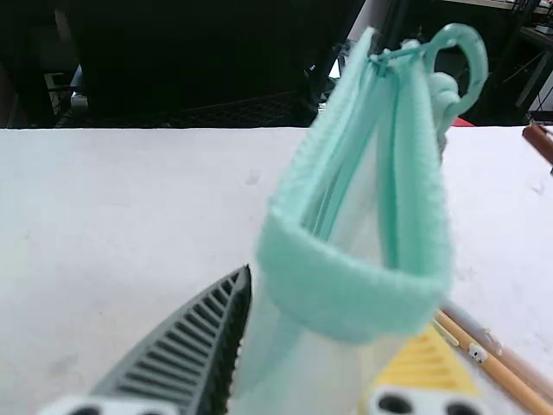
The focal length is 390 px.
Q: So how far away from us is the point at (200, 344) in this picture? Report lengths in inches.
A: 4.5 in
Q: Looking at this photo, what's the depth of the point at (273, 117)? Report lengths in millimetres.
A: 745 mm
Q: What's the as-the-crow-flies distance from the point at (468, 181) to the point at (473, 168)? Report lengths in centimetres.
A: 3.1 cm
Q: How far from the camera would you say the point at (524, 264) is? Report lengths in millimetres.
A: 356 mm
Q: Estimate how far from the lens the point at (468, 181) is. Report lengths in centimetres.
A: 43.5 cm
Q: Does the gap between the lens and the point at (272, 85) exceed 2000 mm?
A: no
